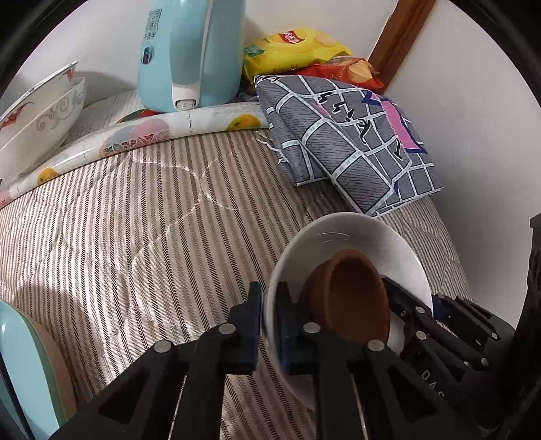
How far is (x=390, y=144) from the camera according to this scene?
226 mm

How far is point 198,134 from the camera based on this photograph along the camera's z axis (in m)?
0.206

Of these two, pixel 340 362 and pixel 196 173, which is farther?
pixel 196 173

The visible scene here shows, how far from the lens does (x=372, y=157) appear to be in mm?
201

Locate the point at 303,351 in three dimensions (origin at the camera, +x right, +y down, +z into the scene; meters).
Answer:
(0.013, 0.043, 0.068)

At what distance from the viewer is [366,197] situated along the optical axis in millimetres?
152

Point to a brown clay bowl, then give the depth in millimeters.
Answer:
[351, 288], 128 millimeters

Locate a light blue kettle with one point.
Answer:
(192, 50)

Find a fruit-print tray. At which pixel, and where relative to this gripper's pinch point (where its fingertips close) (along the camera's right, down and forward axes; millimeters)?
[135,135], offset (-134, -137, 31)

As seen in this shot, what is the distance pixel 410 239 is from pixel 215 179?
23.5 cm

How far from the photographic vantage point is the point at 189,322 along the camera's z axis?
127 mm

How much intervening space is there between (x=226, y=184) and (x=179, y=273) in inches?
3.54

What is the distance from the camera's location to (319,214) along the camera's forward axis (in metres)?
0.192

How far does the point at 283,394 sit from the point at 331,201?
0.181 m

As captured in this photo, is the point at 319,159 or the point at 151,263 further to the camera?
the point at 319,159

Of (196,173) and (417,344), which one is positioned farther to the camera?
(196,173)

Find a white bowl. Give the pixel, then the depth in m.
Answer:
(365,244), 0.137 m

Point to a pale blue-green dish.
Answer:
(24, 378)

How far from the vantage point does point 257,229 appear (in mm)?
171

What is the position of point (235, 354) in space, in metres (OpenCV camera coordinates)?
(-0.012, 0.043, 0.067)

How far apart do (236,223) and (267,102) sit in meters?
0.131

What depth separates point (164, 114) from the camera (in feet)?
0.571
